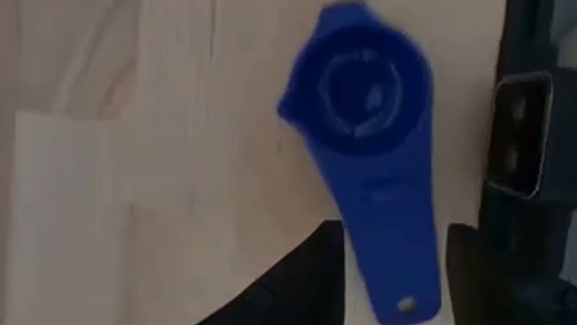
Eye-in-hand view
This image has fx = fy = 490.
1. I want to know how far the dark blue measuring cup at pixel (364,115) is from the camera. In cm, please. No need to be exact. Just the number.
20
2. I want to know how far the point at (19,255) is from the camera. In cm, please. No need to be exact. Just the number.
22
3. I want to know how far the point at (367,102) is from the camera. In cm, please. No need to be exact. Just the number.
20
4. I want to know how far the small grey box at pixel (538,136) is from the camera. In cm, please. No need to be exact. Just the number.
16
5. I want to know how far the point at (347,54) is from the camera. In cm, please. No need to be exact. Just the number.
19
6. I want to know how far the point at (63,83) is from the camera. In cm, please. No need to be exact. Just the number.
22
